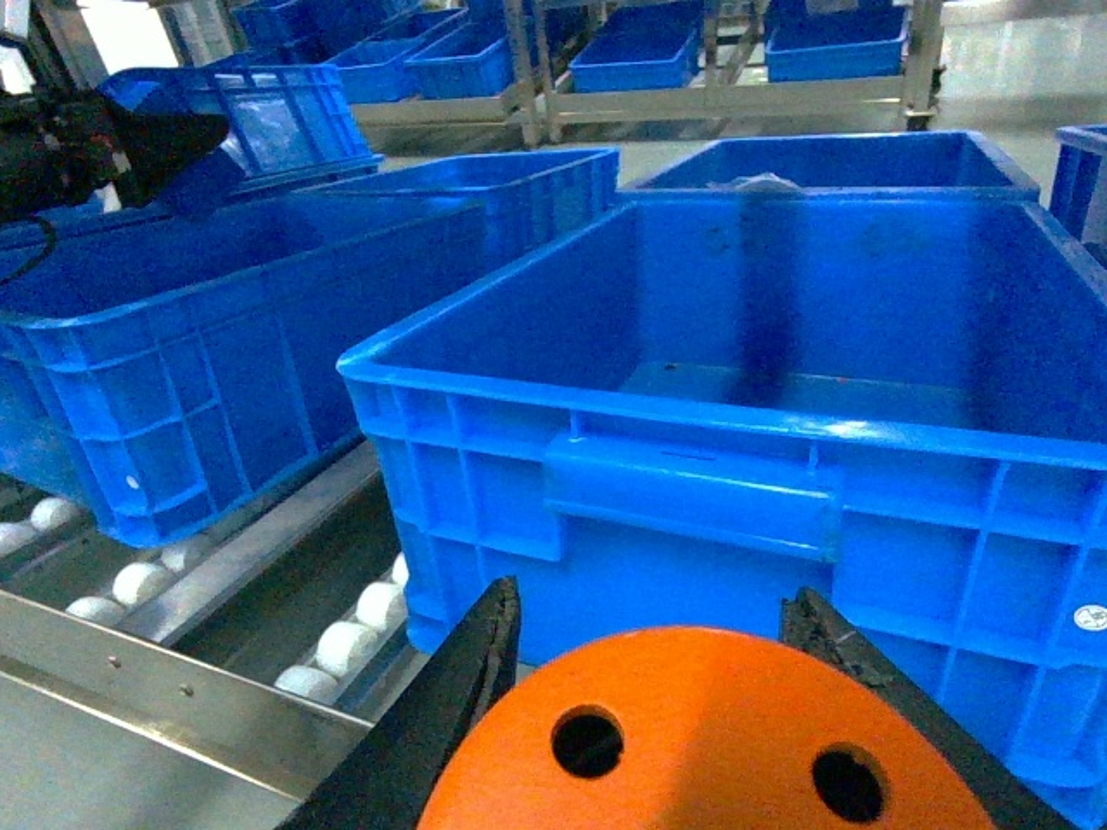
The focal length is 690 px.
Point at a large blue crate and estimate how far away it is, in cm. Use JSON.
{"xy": [893, 165], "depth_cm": 94.9}
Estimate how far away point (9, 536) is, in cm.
52.6
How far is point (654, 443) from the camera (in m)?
0.260
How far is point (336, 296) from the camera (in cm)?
56.9
